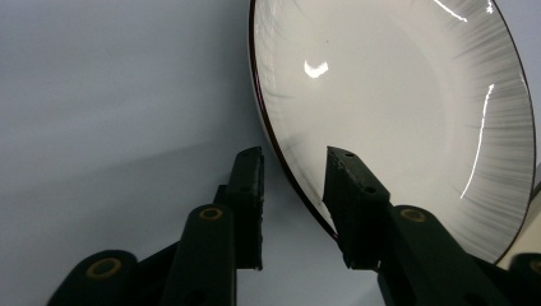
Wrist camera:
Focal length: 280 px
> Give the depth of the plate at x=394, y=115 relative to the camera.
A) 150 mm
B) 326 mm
A) 150 mm
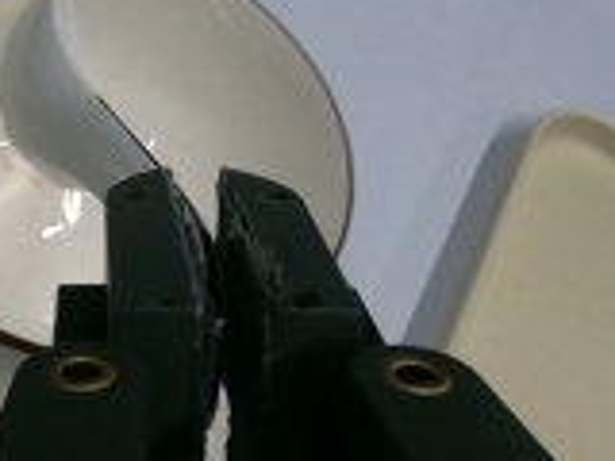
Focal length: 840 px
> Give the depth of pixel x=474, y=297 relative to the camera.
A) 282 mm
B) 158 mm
A) 282 mm
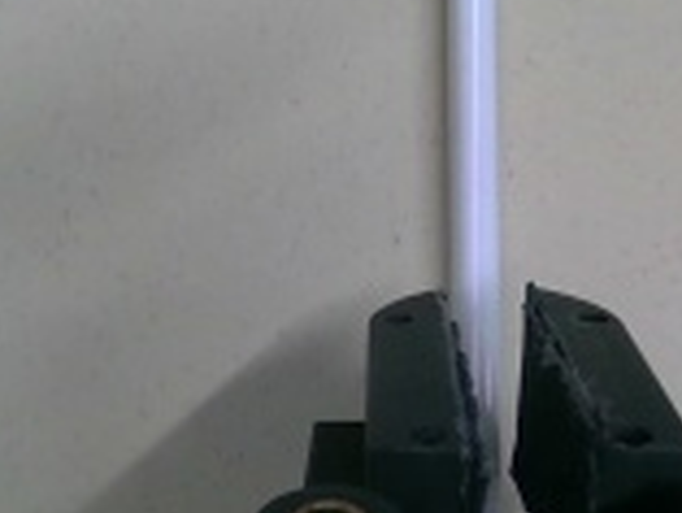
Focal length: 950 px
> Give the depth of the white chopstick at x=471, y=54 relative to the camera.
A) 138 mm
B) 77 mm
A) 138 mm
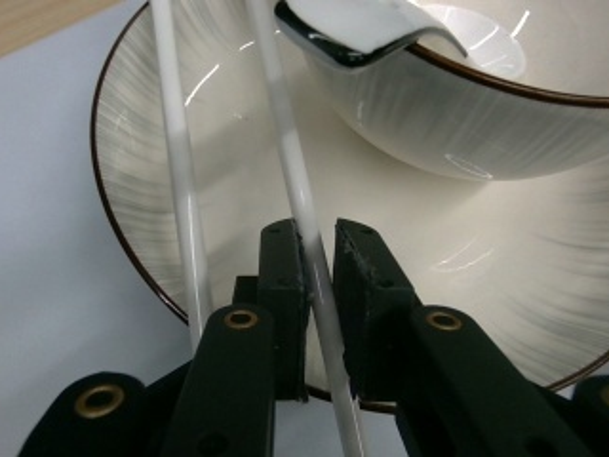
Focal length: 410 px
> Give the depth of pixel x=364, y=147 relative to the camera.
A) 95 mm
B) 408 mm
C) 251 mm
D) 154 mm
D) 154 mm
